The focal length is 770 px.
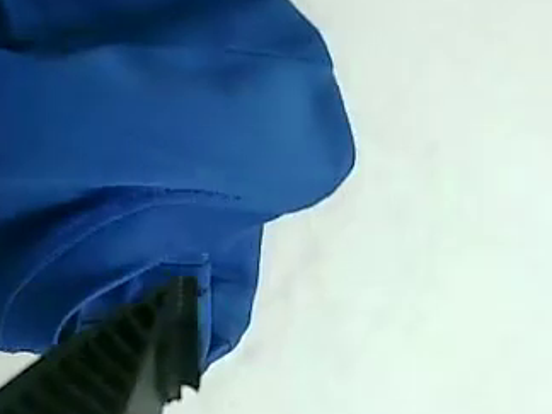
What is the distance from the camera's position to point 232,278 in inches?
10.67

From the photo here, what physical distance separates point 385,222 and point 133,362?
0.194 m

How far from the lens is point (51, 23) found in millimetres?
253

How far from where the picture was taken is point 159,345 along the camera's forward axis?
11.8 centimetres

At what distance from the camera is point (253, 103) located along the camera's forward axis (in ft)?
0.830

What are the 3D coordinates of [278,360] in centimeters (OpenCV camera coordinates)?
(0.1, 5.7, 28.7)

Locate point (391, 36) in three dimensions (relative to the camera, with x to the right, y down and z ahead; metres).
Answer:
(0.043, -0.064, 0.291)

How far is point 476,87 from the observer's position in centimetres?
29.9

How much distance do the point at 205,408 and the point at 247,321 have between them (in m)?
0.036

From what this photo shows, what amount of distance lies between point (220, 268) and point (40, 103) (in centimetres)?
8.4

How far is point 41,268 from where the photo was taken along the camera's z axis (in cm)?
23.1

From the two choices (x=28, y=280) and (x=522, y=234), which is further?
(x=522, y=234)

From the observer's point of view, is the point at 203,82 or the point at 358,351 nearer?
the point at 203,82

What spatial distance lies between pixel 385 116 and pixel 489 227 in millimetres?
60

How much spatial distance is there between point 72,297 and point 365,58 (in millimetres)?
138

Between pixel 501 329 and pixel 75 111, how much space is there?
0.185m

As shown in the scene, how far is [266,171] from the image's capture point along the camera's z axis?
0.258 meters

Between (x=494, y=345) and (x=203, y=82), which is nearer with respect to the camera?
(x=203, y=82)

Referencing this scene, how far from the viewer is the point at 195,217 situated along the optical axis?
252 mm

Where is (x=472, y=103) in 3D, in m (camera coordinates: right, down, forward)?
(0.076, -0.040, 0.299)

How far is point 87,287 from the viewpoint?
23.7 cm
